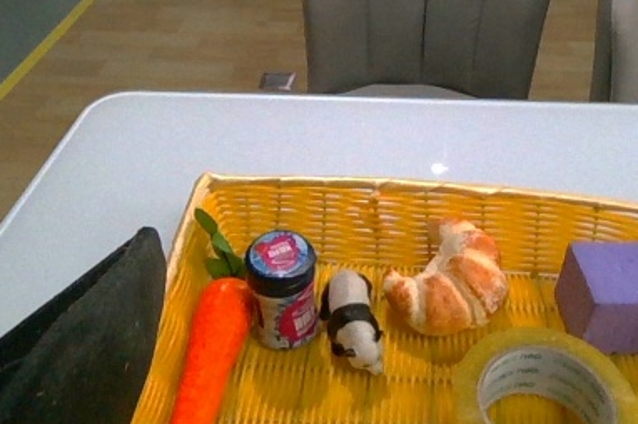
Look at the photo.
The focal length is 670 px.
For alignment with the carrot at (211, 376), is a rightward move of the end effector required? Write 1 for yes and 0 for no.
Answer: 0
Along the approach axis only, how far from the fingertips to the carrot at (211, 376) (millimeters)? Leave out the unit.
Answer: 209
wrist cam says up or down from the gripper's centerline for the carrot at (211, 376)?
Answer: down
